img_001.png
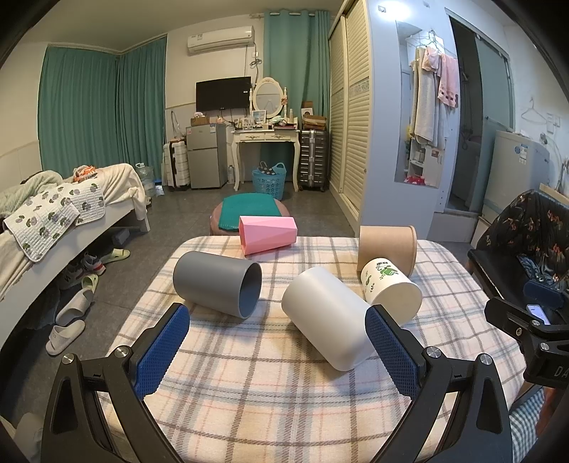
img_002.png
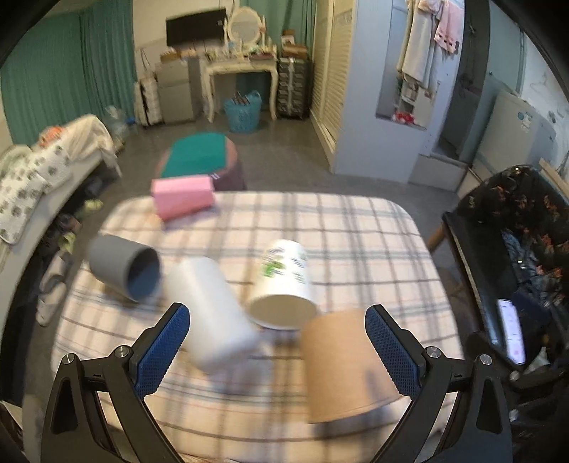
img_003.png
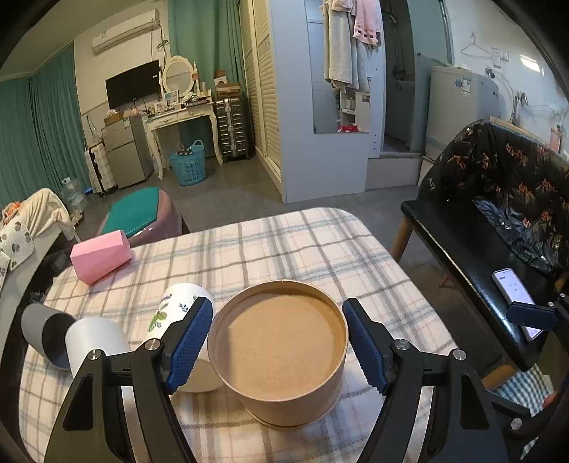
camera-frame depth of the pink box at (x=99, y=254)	10 inches.
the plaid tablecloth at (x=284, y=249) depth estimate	11 inches.
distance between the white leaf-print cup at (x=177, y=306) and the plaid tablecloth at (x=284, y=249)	6 inches.
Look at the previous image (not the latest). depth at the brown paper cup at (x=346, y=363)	6 inches.
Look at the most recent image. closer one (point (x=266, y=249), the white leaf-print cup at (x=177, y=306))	The white leaf-print cup at (x=177, y=306).
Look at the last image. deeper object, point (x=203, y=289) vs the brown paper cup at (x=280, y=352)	Point (x=203, y=289).
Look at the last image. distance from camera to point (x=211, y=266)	11 inches.
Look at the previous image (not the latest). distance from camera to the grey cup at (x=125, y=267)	8 inches.
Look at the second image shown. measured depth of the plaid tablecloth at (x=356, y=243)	12 inches.
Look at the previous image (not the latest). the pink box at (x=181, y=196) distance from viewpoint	12 inches.
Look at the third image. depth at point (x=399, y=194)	58 inches.
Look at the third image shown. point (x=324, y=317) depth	5 inches.
